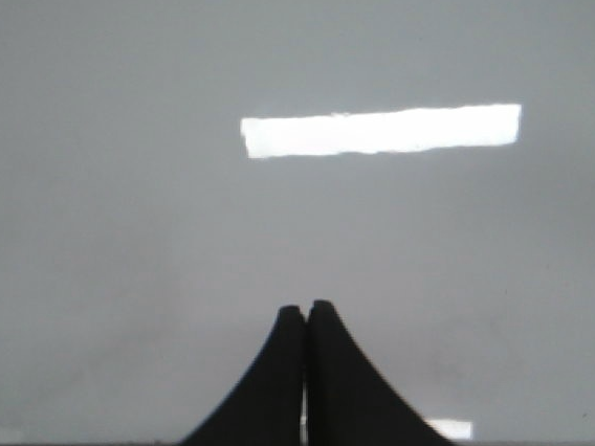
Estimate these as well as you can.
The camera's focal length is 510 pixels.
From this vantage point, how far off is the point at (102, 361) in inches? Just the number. 11.1
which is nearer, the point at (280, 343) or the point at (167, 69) point at (280, 343)
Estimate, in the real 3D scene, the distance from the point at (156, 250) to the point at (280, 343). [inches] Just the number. 8.4
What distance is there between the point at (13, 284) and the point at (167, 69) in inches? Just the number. 6.1
